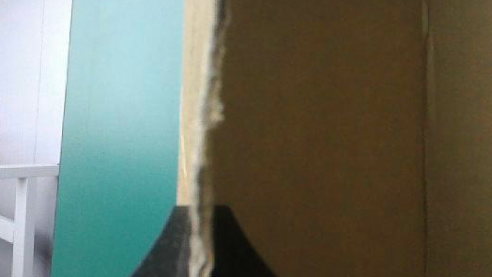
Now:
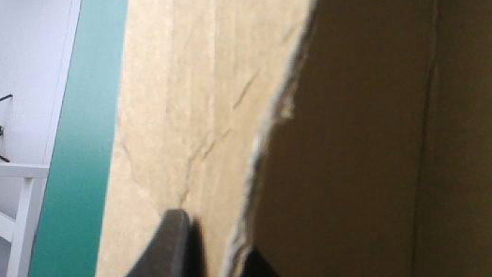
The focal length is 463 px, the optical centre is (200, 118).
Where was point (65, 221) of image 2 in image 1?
[92, 208]
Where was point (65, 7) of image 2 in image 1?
[38, 3]
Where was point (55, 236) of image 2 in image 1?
[84, 223]
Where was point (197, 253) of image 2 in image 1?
on the gripper
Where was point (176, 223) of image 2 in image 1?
on the gripper
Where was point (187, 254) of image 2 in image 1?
on the gripper
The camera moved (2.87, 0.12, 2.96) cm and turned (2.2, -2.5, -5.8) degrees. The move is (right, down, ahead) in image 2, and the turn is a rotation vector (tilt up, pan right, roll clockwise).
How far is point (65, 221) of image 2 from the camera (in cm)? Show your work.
In image 1: (92, 208)
Lens distortion: small
With the camera's turn undone = (92, 208) rotated by (-2.2, 2.5, 5.8) degrees = (103, 215)
Shift in x = 103 - 65 = 38 px
Pixels from centre = 103 - 200 = -97 px
Depth = (focal length * move right - pixels from centre * move ahead) / shift = (463 * 2.87 - (-97) * 2.96) / 38 = (1328.81 - (-287.12)) / 38 = 1615.93 / 38 = 42.5 cm
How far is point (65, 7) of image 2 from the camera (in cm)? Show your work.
In image 1: (38, 3)
Lens distortion: small
With the camera's turn undone = (38, 3) rotated by (-2.2, 2.5, 5.8) degrees = (73, 9)
Shift in x = 73 - 65 = 8 px, too small to triangulate
Estimated depth ≈ 201.2 cm
